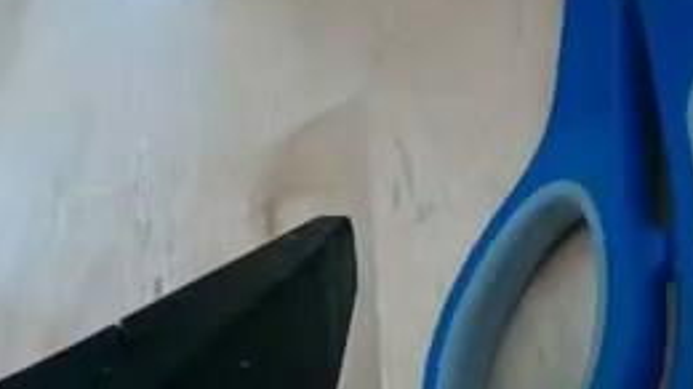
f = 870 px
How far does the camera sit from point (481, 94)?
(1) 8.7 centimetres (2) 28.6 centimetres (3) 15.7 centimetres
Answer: 3
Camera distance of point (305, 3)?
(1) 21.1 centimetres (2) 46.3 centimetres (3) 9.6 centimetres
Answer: 1
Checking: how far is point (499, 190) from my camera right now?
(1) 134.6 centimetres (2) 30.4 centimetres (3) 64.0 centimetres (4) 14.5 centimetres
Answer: 4
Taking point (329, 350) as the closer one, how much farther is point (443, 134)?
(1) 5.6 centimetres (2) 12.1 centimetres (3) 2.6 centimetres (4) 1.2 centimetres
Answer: 1
